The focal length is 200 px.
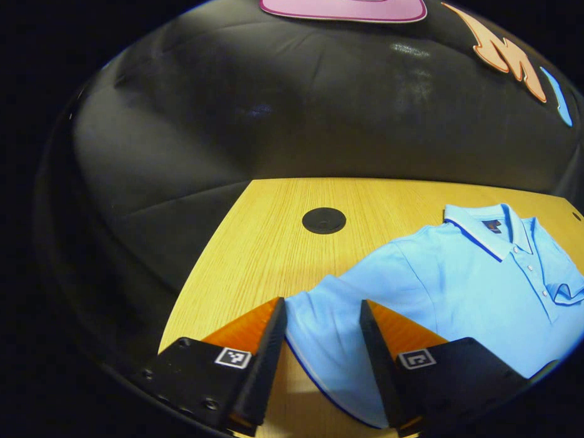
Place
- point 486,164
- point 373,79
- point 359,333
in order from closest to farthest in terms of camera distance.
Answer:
point 359,333, point 373,79, point 486,164

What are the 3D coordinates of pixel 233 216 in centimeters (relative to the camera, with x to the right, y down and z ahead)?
(-7.8, -0.4, 25.6)

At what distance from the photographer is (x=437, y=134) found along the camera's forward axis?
0.23 metres

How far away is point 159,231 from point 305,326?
0.35 metres

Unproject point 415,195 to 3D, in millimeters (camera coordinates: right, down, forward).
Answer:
(180, -42, 253)

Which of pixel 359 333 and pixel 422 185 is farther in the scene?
pixel 422 185

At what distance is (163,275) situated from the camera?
413 mm

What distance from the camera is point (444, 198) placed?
0.24 metres

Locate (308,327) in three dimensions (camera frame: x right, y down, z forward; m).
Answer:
(0.008, 0.086, 0.121)

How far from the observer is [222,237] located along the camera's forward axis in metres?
0.22

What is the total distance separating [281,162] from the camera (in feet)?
0.97

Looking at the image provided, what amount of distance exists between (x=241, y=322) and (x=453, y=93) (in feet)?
1.35

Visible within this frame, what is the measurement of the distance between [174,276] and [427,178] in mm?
597

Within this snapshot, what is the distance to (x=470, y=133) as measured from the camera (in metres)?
0.21

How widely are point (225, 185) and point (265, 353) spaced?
0.29 m

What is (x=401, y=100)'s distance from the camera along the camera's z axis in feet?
0.68

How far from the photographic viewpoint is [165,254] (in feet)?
1.23

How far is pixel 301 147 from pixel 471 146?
29.9 cm

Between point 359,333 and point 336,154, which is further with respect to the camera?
point 336,154

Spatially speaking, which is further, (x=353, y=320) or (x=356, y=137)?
(x=356, y=137)

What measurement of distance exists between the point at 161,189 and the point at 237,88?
217 millimetres

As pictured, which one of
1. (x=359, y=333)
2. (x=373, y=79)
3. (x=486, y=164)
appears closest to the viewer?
(x=359, y=333)

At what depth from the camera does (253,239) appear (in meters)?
0.21
